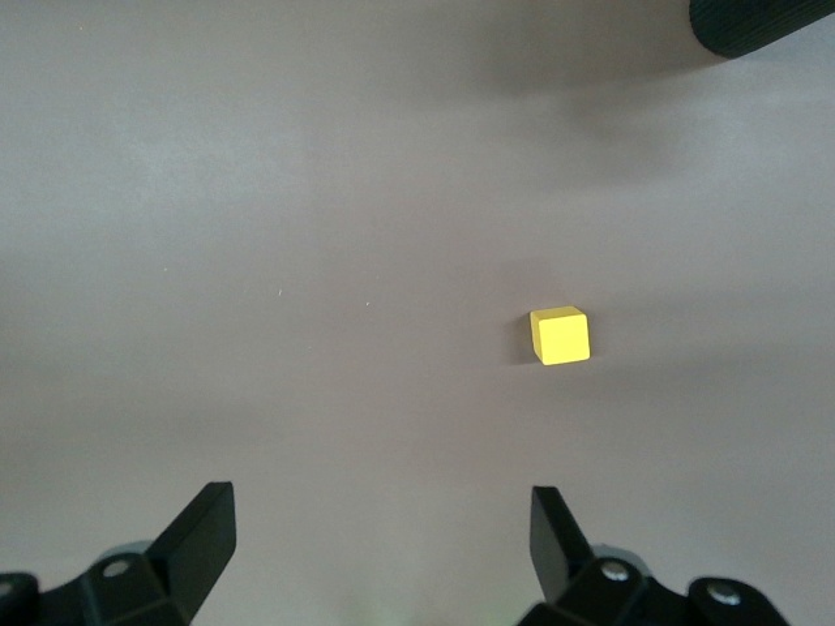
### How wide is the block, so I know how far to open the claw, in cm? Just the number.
5.9

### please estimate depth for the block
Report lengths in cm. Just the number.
52.4

